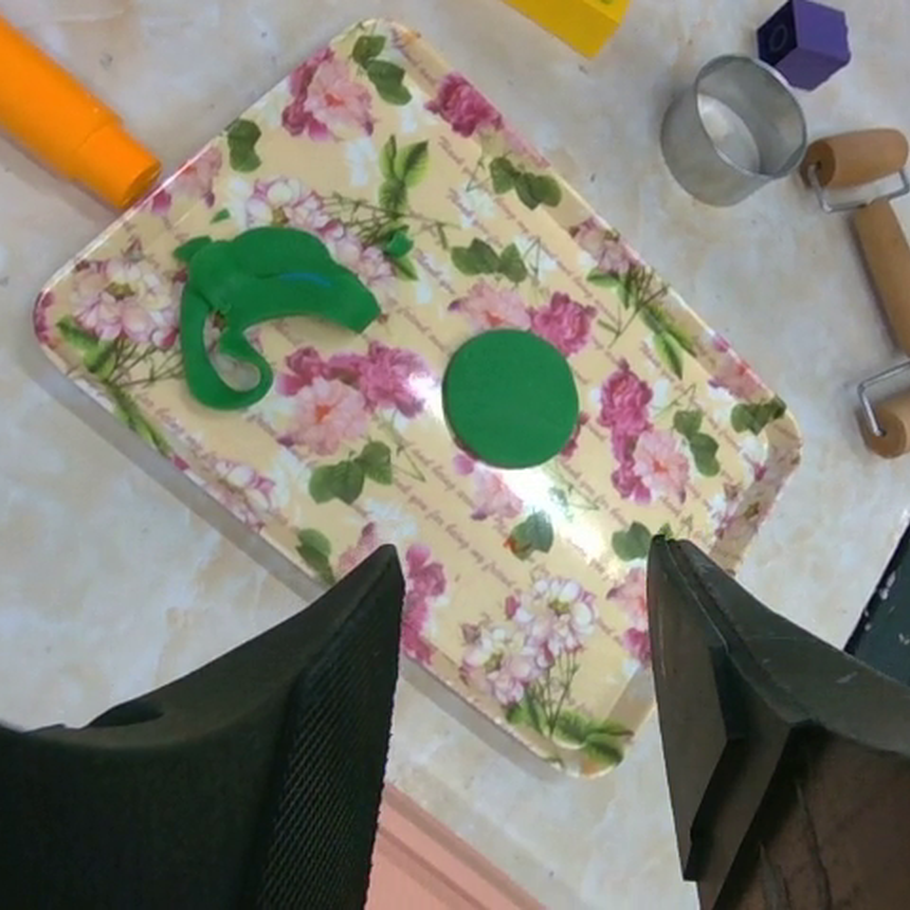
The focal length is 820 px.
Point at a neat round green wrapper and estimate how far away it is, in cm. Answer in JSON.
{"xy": [510, 397], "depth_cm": 36.6}
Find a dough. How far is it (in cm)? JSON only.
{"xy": [258, 306], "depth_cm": 32.3}
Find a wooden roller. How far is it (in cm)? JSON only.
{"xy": [903, 285], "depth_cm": 46.3}
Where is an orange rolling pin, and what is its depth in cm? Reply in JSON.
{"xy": [6, 78], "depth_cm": 28.6}
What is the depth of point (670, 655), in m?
0.126
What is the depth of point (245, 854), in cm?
6.0
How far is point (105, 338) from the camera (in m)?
0.309
